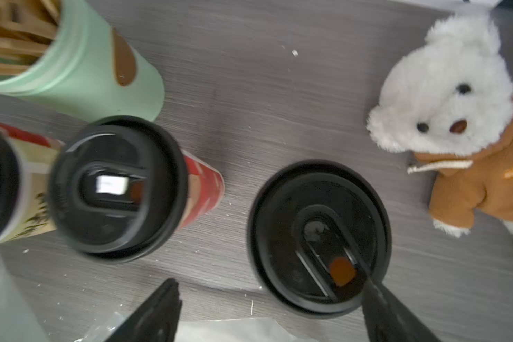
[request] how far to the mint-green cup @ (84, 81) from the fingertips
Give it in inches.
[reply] Approx. 9.5 inches.
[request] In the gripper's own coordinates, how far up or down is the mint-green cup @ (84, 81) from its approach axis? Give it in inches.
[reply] 2.0 inches up.
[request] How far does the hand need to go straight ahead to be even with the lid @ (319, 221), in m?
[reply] Approx. 0.040 metres.
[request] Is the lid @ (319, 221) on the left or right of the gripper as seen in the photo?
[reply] Right.
